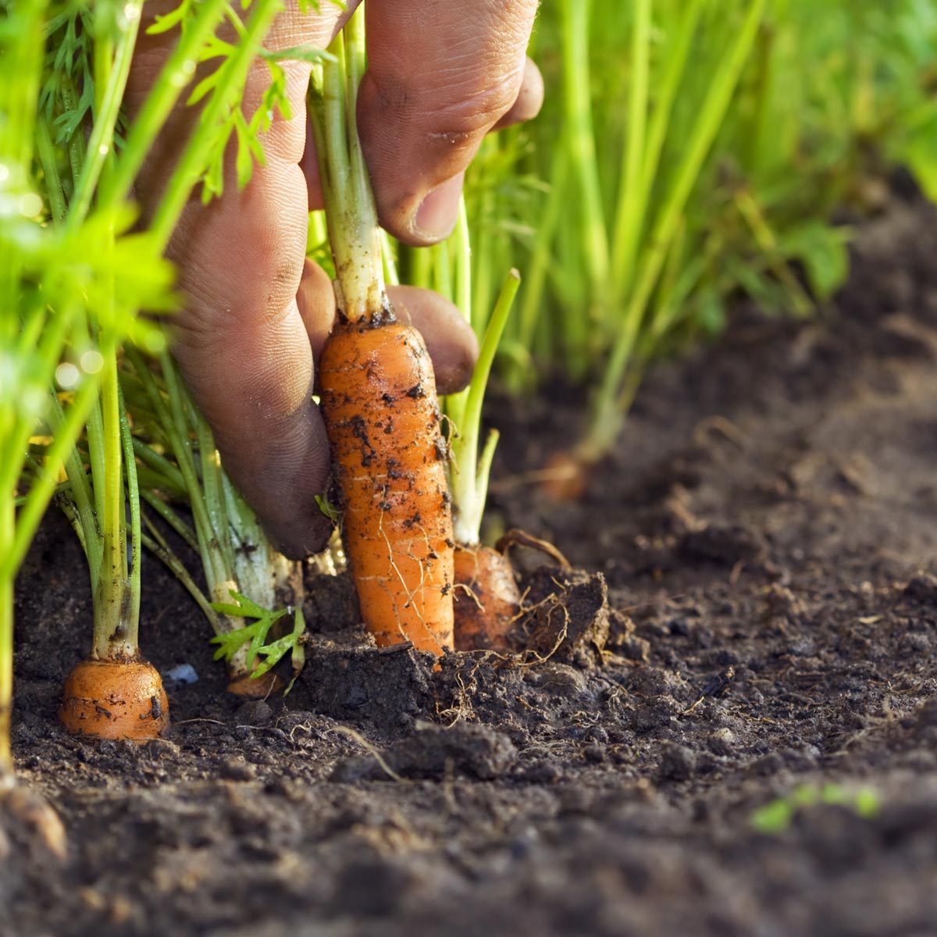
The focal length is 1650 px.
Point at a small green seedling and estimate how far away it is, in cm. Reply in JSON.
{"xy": [809, 798], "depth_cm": 25.4}
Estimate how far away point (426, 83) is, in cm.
31.9
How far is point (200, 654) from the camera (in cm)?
36.4
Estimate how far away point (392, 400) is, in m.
0.35
